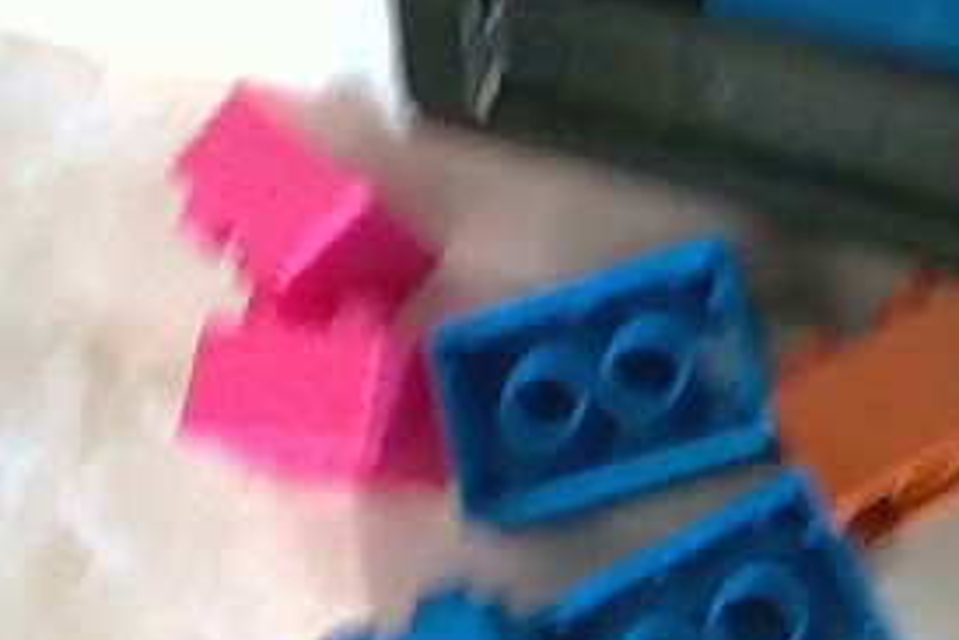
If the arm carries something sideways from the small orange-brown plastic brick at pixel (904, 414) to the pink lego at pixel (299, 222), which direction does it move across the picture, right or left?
left

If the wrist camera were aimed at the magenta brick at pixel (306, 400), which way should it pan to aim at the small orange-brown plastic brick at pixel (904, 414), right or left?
right

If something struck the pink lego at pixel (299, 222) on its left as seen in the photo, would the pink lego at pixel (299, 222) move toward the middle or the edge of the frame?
the middle

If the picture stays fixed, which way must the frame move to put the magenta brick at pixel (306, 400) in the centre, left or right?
left

